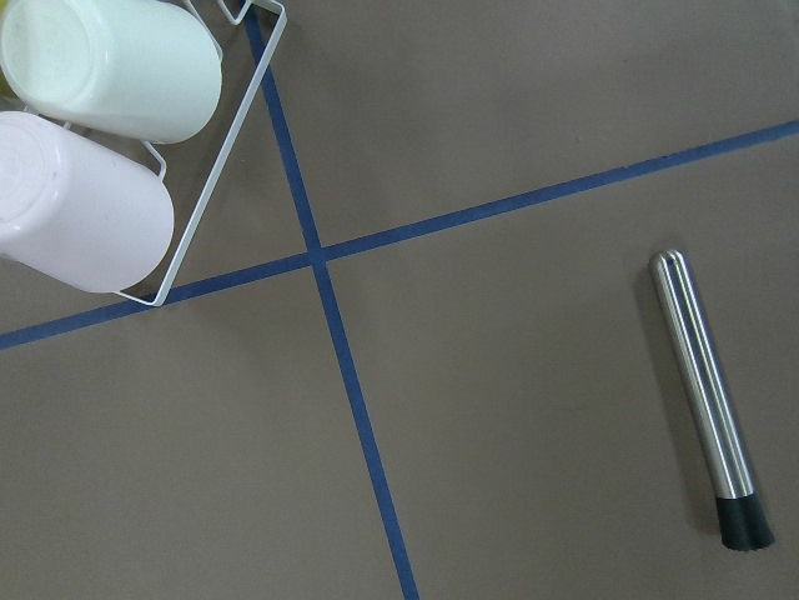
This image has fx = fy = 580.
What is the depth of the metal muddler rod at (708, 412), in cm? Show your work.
True size: about 20.8 cm
Edge pixels: (659, 253), (750, 549)
Size in pixels = sqrt((750 - 659)^2 + (549 - 253)^2) = 310 px
Distance = focal length * true size / size in pixels = 580 * 20.8 / 310 = 38.9 cm
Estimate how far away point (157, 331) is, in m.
0.395
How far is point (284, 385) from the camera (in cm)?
39.7
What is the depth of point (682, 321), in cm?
40.4
